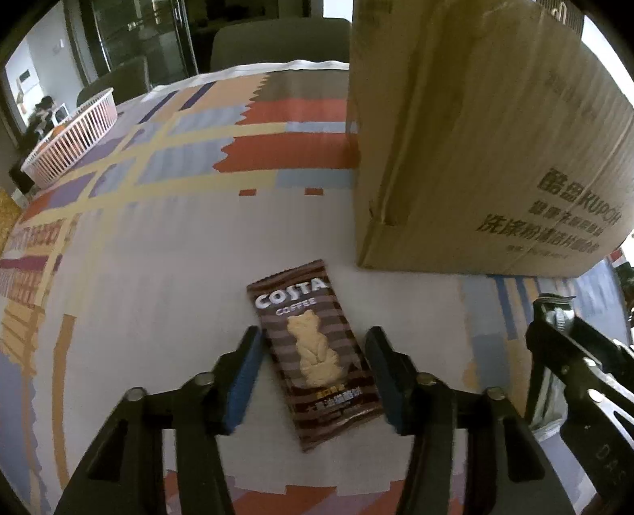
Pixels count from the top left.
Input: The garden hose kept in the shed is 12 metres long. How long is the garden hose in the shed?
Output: The garden hose is 12 metres long.
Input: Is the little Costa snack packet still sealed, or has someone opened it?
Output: Still sealed
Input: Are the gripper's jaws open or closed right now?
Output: The gripper is open, with a gap between its two jaws.
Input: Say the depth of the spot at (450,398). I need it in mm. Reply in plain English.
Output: It's roughly 61 millimeters from the lens.
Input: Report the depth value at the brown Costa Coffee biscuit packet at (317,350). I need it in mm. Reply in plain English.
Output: Around 113 millimeters.
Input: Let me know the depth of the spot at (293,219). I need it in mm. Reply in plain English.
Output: Estimated at 166 millimeters.
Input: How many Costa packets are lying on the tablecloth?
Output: There is one Costa packet on the tablecloth.
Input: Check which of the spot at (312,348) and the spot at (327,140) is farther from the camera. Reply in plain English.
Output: The spot at (327,140) is the farther one.
